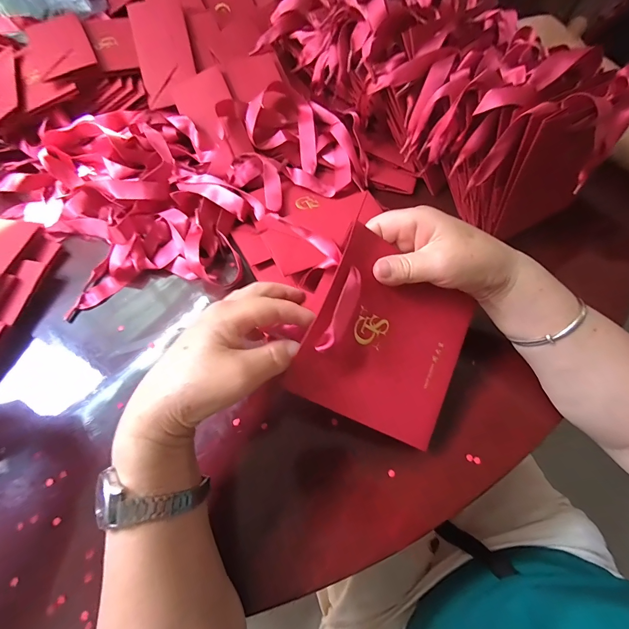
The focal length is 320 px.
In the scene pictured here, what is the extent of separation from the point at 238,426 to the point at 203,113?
1.270 ft

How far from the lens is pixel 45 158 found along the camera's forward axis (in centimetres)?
37.3

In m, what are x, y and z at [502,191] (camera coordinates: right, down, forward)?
(0.194, -0.127, 0.331)

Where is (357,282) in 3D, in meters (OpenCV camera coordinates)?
(0.032, -0.024, 0.237)

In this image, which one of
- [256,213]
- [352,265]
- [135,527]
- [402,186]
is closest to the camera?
[135,527]

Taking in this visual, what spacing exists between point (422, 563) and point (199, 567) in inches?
13.68

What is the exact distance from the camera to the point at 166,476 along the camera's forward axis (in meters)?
0.189

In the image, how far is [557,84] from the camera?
305mm

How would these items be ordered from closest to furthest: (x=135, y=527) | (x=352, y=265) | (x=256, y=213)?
(x=135, y=527), (x=352, y=265), (x=256, y=213)

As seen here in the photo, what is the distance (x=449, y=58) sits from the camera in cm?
34.6

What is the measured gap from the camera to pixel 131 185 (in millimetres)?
365

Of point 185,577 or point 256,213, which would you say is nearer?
point 185,577

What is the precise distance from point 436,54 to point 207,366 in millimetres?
396

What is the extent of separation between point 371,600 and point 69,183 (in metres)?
0.613

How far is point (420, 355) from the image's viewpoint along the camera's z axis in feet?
0.885

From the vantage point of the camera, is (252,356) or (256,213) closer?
(252,356)

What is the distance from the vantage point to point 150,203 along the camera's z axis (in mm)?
371

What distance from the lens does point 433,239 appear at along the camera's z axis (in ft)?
0.807

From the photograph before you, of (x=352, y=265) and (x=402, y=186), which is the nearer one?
(x=352, y=265)

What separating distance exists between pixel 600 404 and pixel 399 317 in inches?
6.87

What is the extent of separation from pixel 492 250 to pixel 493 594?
326 mm

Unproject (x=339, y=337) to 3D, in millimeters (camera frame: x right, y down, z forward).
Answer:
(18, 17, 238)

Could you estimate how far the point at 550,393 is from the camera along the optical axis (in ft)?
0.939
